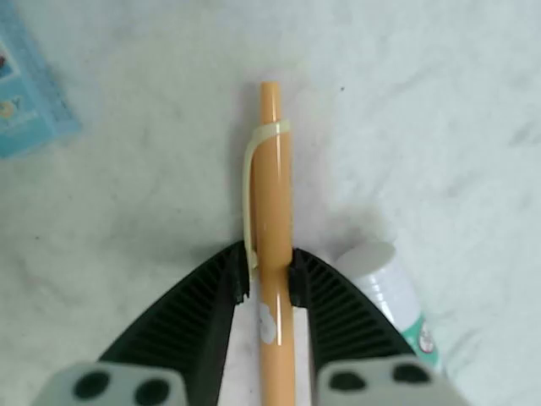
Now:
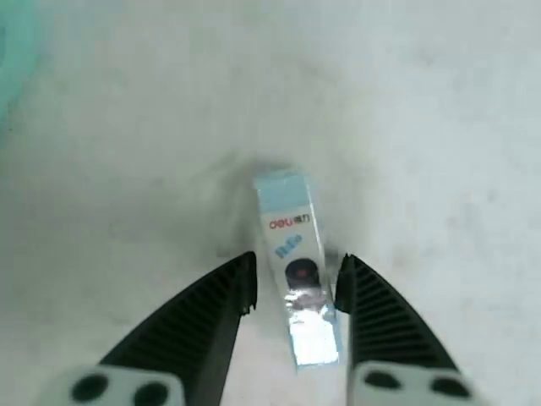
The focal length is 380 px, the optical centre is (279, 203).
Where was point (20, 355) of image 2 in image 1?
out of view
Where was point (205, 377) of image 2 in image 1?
on the gripper
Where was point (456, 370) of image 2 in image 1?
on the gripper
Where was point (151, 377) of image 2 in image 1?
on the gripper
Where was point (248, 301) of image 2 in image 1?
on the gripper
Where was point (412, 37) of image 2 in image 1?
out of view
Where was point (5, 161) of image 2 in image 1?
out of view
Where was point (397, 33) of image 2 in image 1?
out of view
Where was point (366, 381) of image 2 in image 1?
on the gripper
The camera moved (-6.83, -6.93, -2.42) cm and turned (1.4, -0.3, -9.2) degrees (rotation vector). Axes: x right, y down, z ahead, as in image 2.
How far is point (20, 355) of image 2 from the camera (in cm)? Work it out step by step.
In image 1: out of view, so can't triangulate
Estimated depth ≈ 14.6 cm
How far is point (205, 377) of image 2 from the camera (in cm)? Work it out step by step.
In image 1: it moves with the camera, so can't triangulate
Estimated depth ≈ 8.6 cm
